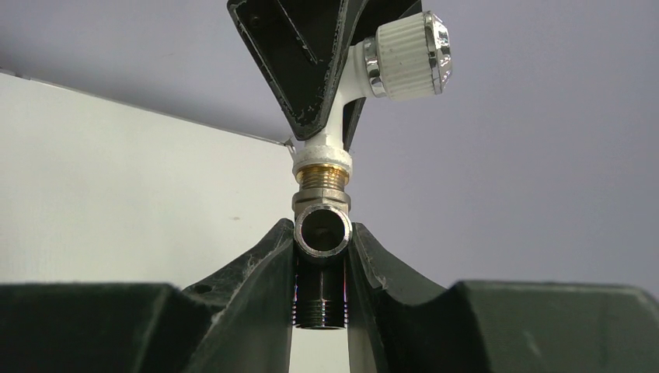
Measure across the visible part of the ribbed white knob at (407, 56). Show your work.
Physical span ~ 3.2 cm
Edge pixels: (377, 62), (449, 50)
Apparent span = sqrt((449 - 377)**2 + (62 - 50)**2) = 73 px
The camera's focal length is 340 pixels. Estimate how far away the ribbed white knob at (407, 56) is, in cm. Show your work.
Depth = focal length * physical span / apparent span = 340 * 3.2 / 73 = 14.9 cm
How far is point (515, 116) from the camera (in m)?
0.649
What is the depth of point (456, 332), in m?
0.034
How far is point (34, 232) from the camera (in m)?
0.441
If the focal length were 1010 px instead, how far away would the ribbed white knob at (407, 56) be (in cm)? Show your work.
Depth = focal length * physical span / apparent span = 1010 * 3.2 / 73 = 44.3 cm
